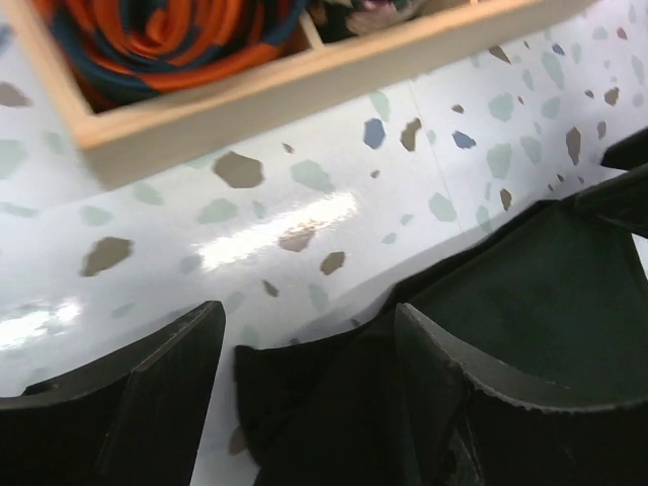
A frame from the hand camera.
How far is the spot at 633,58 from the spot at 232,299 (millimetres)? The distance is about 331 mm.
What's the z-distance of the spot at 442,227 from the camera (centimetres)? Estimated at 20.9 cm.
